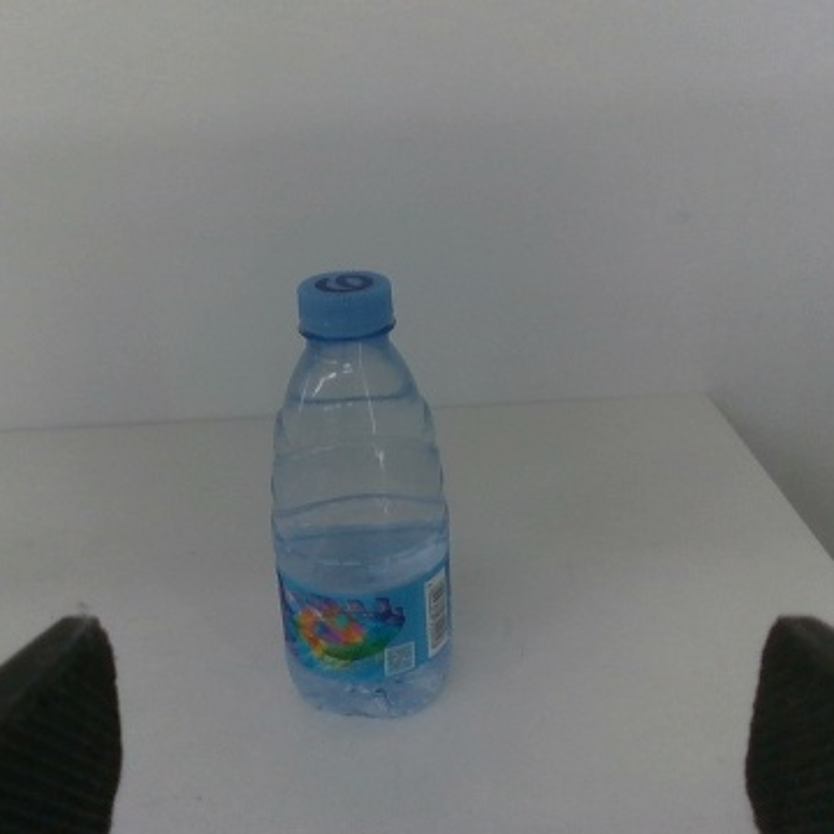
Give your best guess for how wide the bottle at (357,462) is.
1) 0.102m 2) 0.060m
2
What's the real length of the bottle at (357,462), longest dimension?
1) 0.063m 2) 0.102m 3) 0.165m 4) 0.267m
3
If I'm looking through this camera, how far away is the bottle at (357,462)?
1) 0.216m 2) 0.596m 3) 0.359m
3
